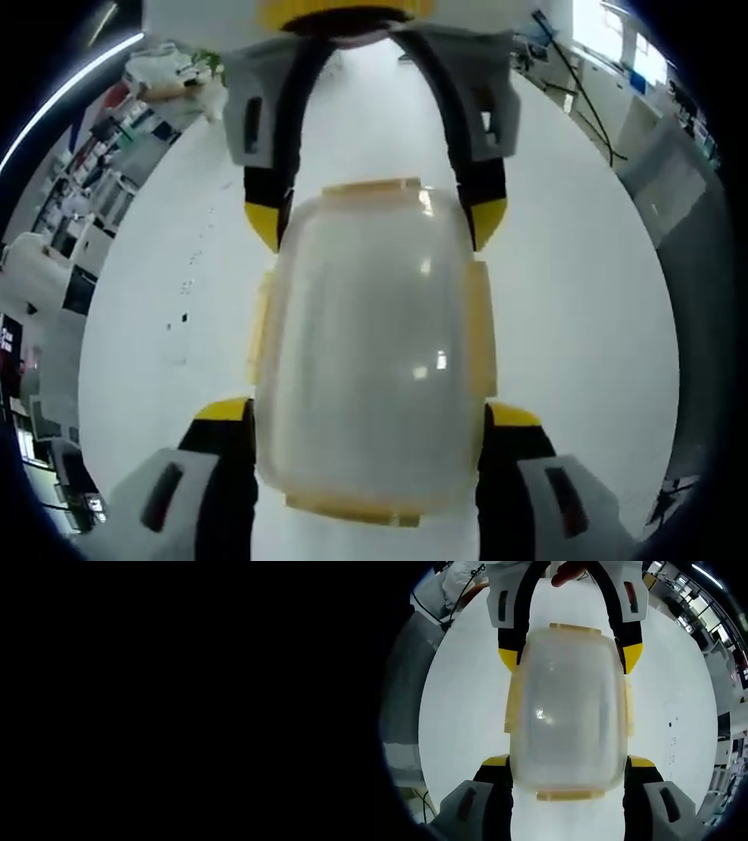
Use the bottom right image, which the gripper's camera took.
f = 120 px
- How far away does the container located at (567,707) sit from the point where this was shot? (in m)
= 0.147
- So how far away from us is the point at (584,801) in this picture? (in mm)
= 146
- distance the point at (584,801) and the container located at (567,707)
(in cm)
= 15.1
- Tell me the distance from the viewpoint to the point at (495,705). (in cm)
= 16.3
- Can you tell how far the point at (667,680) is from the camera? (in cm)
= 21.9
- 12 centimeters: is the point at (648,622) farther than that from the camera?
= yes
